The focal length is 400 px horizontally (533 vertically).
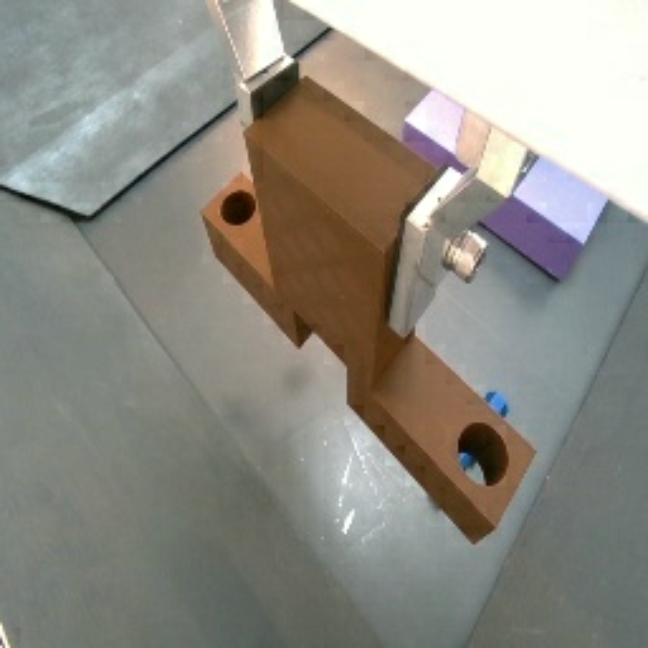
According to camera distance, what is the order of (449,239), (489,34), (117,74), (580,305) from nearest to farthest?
1. (489,34)
2. (449,239)
3. (580,305)
4. (117,74)

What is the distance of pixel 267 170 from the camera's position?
0.136m

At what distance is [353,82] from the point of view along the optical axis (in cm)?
61.2

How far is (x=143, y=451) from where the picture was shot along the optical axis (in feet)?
1.040

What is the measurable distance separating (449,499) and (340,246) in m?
0.097

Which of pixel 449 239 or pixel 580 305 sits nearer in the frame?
pixel 449 239

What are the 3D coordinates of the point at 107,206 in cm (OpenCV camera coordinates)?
(-27.6, -11.6, 51.8)

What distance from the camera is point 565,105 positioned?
61 millimetres

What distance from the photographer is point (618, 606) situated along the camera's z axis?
30.8cm

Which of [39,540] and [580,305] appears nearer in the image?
[39,540]

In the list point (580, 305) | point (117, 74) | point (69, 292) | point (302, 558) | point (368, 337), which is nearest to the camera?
point (368, 337)

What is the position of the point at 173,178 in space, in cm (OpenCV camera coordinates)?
(-19.5, -14.9, 53.6)

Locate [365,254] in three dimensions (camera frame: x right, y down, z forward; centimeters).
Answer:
(1.4, -1.5, 11.6)

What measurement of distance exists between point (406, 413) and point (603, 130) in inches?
4.69

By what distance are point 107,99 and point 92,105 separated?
1.9 cm

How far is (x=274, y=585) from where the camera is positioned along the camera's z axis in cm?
29.7

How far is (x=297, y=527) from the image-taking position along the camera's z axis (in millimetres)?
356

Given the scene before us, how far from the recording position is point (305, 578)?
1.020 ft

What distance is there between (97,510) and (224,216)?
188 mm

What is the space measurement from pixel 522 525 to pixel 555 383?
12.2cm

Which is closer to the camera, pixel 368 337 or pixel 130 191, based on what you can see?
pixel 368 337

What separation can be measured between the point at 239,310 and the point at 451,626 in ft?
1.015

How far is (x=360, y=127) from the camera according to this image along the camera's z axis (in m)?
0.132
